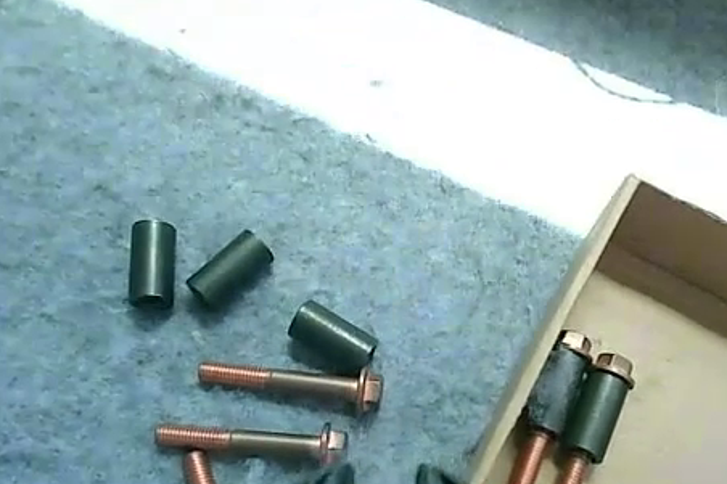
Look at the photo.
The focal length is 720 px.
> longest dimension the dark cylindrical metal sleeve at 151,266
Use inches. Use a full sentence.
The longest side of the dark cylindrical metal sleeve at 151,266 is approximately 1.4 inches.
> Let's figure out how wide the dark cylindrical metal sleeve at 151,266 is. Use inches. Use a full sentence.
A gripper closing on the dark cylindrical metal sleeve at 151,266 needs an opening of about 0.7 inches.
> Work out how far the dark cylindrical metal sleeve at 151,266 is from the camera's viewpoint. Use inches. Use a full sentence.
The distance from the camera to the dark cylindrical metal sleeve at 151,266 is 11.5 inches.
